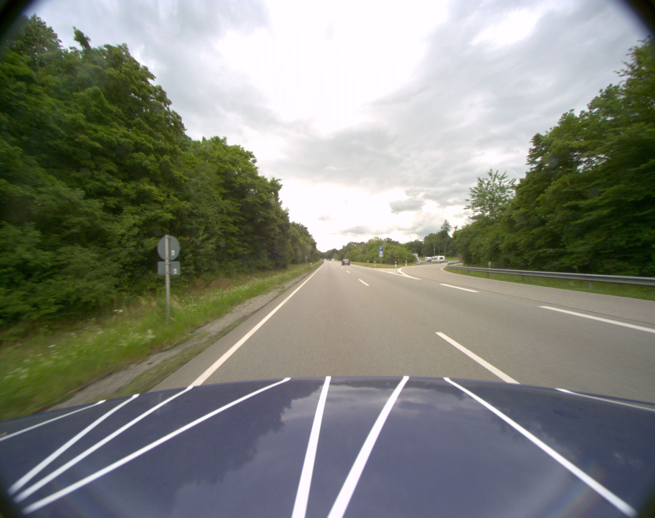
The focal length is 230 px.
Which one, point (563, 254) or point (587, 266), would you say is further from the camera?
point (563, 254)

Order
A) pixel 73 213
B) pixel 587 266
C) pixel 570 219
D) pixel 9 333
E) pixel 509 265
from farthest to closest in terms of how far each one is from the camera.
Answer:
pixel 509 265
pixel 587 266
pixel 570 219
pixel 73 213
pixel 9 333

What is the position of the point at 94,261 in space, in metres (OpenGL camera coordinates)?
(-7.67, -0.01, -7.54)

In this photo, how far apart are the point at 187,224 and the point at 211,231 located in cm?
124

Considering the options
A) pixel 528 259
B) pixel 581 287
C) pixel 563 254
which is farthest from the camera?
pixel 528 259

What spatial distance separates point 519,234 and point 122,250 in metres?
25.6

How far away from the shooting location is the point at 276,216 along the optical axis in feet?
69.2

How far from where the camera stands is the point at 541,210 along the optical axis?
587 inches

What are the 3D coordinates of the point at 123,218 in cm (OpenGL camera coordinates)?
(-812, 171, -911)

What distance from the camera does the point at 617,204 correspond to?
1152 centimetres

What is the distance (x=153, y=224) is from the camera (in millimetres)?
9897

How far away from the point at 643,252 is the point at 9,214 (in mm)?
24529

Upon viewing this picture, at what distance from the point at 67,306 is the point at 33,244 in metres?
2.28

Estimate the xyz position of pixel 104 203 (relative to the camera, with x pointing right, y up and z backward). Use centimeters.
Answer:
(-854, 222, -877)

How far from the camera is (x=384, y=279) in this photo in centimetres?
1702

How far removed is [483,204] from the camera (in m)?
28.1

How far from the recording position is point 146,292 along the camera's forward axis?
997 centimetres

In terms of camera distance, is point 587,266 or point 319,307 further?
point 587,266

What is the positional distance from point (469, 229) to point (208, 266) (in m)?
31.9

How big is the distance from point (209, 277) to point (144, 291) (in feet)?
14.0

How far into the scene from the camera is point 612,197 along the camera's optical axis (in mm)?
10807

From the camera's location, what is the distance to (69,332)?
6.46 metres

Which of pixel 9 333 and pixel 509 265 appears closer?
pixel 9 333
